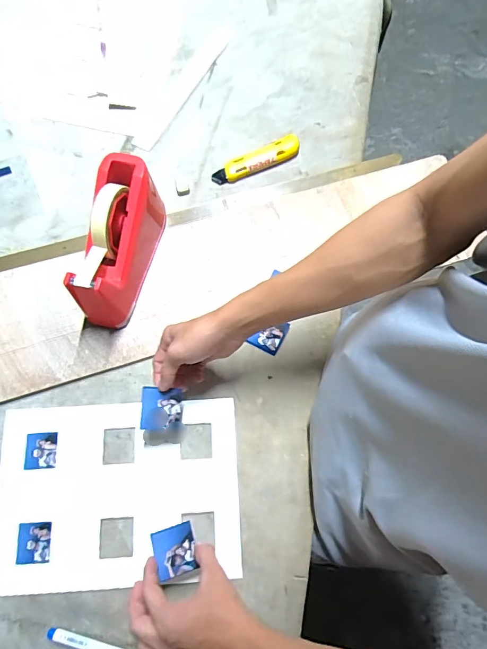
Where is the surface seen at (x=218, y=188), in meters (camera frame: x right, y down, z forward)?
(-0.039, -0.213, 0.621)

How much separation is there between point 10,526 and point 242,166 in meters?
0.579

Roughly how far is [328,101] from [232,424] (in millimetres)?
561

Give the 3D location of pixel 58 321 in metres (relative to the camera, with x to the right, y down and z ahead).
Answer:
(-0.256, -0.004, 0.549)

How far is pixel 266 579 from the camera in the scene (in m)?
0.461

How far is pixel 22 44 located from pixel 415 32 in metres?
1.844

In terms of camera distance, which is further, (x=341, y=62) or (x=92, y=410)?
(x=341, y=62)

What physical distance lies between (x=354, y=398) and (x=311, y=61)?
0.622 meters

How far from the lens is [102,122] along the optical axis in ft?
2.141

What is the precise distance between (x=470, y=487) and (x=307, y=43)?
30.03 inches

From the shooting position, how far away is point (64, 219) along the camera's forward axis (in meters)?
0.599

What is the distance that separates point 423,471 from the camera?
0.292 meters

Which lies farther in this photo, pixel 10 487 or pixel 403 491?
pixel 10 487

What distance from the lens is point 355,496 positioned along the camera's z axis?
40.1 centimetres

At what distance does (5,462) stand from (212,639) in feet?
1.069

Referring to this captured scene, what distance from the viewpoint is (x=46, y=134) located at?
644 mm

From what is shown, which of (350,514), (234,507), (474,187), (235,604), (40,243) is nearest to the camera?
(474,187)

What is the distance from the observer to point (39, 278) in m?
0.567

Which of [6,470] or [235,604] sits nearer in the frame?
[235,604]

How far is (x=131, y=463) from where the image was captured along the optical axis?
0.500 meters

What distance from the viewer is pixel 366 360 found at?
381 millimetres

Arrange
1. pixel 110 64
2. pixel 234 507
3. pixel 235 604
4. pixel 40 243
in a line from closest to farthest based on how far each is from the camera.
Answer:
pixel 235 604
pixel 234 507
pixel 40 243
pixel 110 64

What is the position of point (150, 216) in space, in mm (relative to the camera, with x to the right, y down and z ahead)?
(-137, -159, 585)
